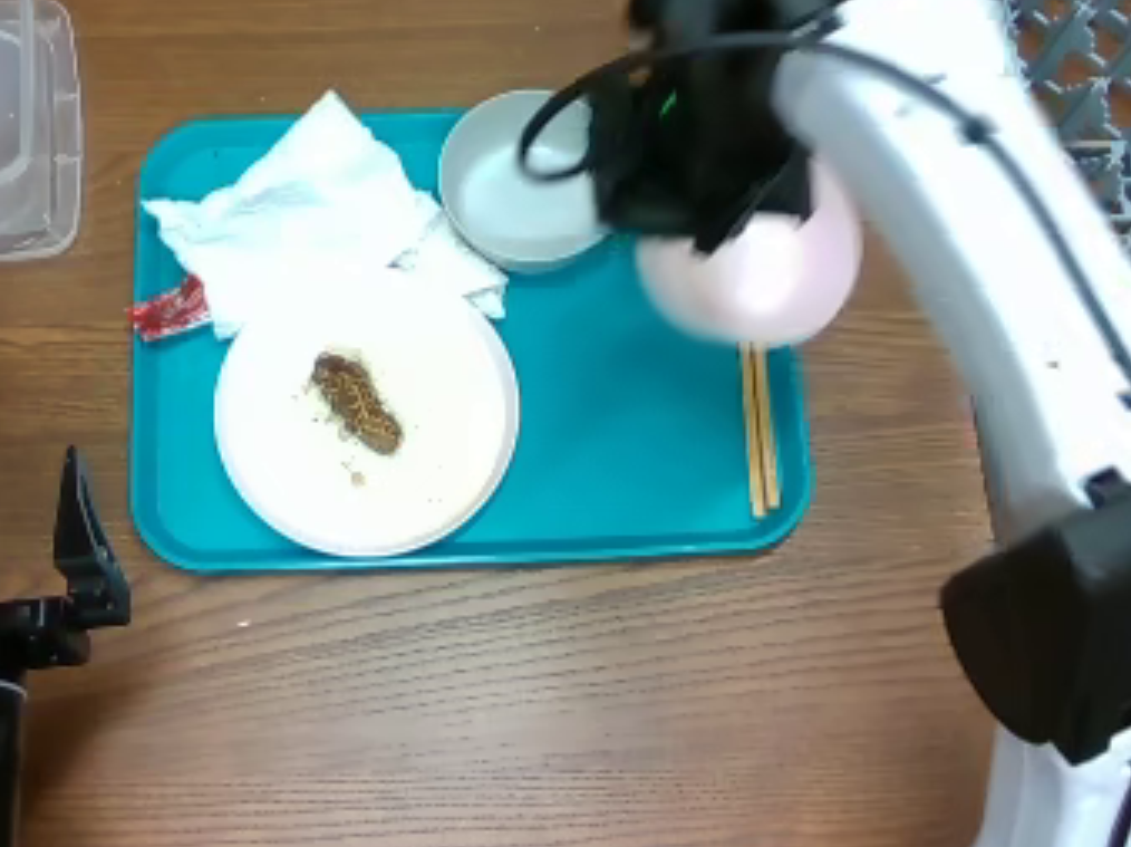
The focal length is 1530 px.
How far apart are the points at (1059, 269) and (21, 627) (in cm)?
46.3
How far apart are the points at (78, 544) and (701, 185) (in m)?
0.324
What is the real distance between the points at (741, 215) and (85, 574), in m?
0.345
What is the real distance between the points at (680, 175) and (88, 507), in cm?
33.0
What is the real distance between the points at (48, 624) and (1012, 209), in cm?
44.6
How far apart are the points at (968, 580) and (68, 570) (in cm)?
39.8
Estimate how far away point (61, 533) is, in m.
0.710
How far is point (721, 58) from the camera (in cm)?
54.9
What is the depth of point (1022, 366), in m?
0.473
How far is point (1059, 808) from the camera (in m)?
0.568
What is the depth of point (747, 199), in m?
0.675
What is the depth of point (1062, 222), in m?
0.474
